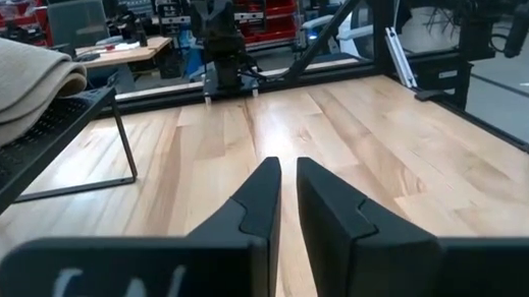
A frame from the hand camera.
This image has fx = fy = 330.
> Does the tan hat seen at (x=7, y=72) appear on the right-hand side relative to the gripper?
No.
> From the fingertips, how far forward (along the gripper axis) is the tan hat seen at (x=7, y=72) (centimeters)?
Estimated 19.4 cm.
